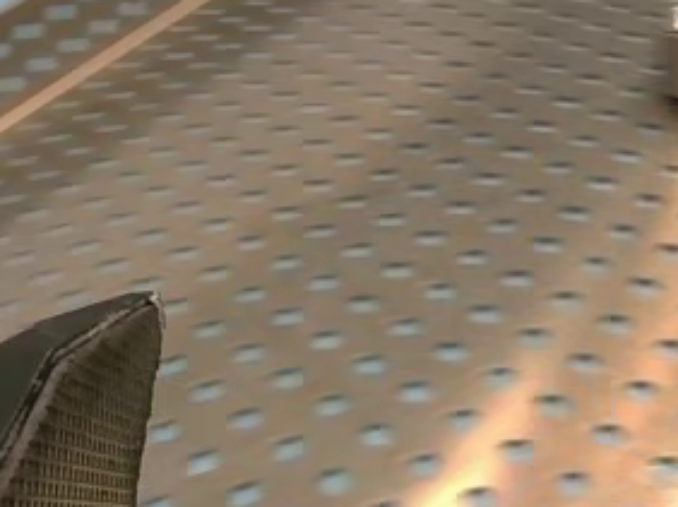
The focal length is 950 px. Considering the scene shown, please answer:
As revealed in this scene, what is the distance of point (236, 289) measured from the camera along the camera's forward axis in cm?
28.2

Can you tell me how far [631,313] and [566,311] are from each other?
0.02 metres

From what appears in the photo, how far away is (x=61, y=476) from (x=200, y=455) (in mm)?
167

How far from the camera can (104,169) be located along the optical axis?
339 millimetres

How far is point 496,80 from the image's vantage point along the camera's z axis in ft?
1.09

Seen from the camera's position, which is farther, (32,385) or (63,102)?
(63,102)

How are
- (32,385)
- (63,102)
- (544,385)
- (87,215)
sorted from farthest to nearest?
1. (63,102)
2. (87,215)
3. (544,385)
4. (32,385)

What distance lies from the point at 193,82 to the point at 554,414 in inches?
7.99

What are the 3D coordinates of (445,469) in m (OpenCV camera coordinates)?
(0.025, 0.051, 0.228)

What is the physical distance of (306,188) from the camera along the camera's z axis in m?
0.31

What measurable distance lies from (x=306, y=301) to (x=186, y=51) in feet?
0.51

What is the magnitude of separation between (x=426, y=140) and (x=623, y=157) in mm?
64

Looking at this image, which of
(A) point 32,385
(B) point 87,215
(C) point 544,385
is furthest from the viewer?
(B) point 87,215

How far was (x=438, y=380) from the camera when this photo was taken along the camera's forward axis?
0.25 metres

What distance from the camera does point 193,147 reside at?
13.28 inches

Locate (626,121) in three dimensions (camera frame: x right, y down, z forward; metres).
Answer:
(0.094, -0.043, 0.306)

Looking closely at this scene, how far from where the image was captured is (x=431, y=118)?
324 millimetres

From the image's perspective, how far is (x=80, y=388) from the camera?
0.08 m

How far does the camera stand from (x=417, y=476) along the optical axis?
0.749ft

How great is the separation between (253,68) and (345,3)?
5.2cm

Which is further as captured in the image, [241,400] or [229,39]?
[229,39]

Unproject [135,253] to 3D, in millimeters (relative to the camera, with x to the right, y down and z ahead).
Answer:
(-64, 0, 303)
